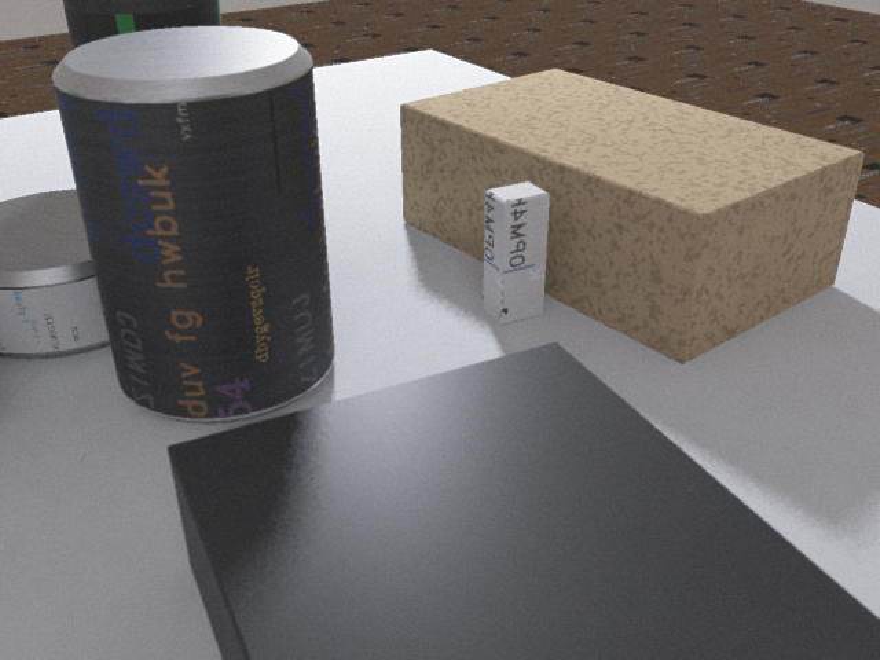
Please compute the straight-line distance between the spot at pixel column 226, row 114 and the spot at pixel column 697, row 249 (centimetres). 15.5cm
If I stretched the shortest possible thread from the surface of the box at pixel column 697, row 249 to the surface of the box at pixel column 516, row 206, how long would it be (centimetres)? 1.0cm
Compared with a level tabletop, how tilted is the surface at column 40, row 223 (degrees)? 0 degrees
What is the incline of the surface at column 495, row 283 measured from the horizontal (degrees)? 90 degrees
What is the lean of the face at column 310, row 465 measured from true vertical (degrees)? 90 degrees
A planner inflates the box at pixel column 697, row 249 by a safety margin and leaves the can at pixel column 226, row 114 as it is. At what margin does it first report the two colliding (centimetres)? 8.7cm
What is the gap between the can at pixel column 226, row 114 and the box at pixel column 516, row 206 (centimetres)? 6.2cm
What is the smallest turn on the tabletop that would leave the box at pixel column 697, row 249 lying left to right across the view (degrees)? 51 degrees
